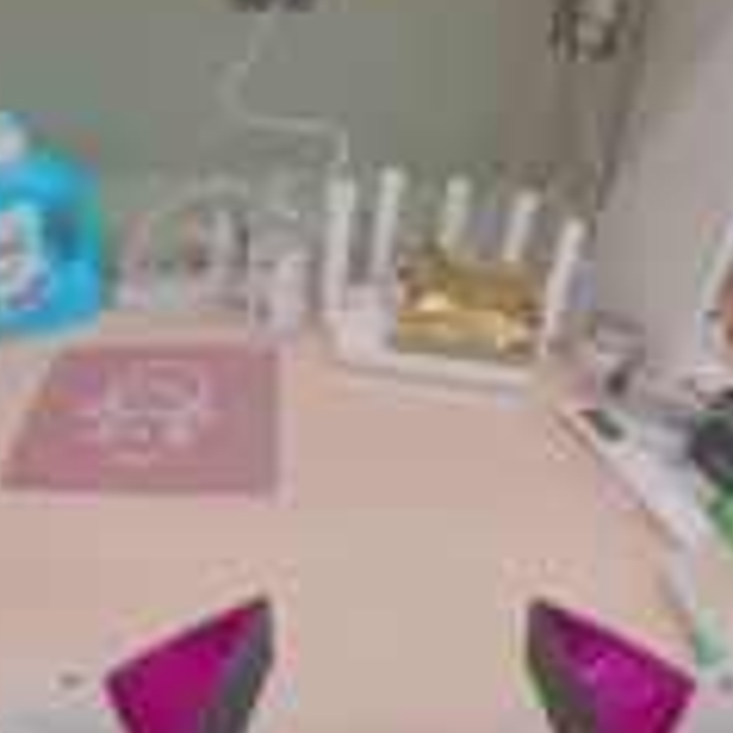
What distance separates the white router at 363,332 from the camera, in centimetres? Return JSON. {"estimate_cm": 58.1}
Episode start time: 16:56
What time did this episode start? The episode started at 16:56.
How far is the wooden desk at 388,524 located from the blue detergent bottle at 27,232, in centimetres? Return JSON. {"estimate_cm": 49.4}
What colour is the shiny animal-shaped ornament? The ornament is gold.
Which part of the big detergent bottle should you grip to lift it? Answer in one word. Handle
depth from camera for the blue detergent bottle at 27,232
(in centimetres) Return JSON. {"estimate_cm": 50.8}
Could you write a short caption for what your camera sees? A cluttered desk holds a router, a mat, bottles and a remote control, with your two gripper jaws in the foreground.
